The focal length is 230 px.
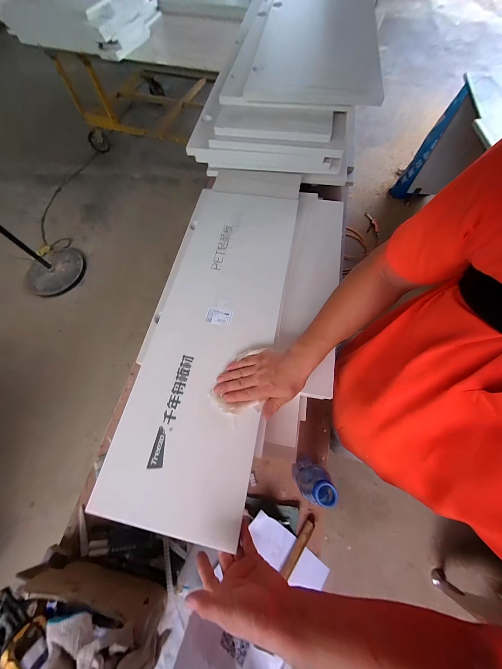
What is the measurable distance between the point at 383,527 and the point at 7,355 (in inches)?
113.06

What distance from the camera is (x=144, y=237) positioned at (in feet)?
6.391

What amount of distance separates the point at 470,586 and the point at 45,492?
211.6 cm

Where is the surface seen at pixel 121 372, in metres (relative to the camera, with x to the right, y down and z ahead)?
(-0.832, 0.245, 1.468)

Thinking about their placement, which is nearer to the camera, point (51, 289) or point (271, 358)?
point (271, 358)

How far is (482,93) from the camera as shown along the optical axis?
130.0 cm

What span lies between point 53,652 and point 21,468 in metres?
1.603

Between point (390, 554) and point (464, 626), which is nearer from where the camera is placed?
point (464, 626)

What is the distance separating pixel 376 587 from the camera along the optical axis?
1069mm

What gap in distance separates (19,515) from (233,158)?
2.000m

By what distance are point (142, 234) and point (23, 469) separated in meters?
1.832

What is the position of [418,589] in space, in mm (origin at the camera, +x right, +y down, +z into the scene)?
(773, 1180, 1059)

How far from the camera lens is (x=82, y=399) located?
148.6 cm

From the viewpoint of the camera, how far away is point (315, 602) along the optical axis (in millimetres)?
304

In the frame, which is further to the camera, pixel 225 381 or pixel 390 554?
pixel 390 554

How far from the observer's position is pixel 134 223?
1.996 m

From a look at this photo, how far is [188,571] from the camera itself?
1.619 feet

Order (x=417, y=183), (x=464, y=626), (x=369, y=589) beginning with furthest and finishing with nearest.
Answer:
(x=417, y=183)
(x=369, y=589)
(x=464, y=626)

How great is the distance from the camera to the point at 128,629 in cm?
36.2

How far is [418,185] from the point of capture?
5.783ft

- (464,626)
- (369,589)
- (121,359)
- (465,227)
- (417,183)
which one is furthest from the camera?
(417,183)

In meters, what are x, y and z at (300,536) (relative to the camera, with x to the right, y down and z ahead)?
(0.112, 0.458, 0.519)

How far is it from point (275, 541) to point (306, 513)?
0.088m
